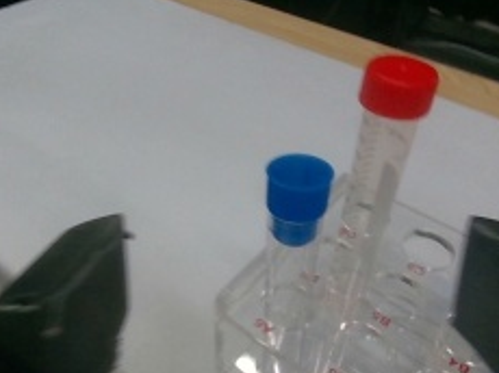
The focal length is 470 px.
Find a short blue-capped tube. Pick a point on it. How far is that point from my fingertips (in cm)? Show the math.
Where the fingertips would meet: pixel (281, 246), depth ~ 11.2 cm
Short blue-capped tube: pixel (300, 200), depth ~ 11.1 cm
Ahead = object depth - fingertip depth = 11.1 - 11.2 = -0.1 cm
Right of the fingertips ~ 0.4 cm
Down from the fingertips ~ -1.1 cm
Total distance = sqrt(ahead**2 + right**2 + down**2) = sqrt((-0.1)**2 + 0.4**2 + (-1.1)**2) = 1.2 cm
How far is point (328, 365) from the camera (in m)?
0.129
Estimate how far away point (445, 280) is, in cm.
15.0
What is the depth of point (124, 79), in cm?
38.3
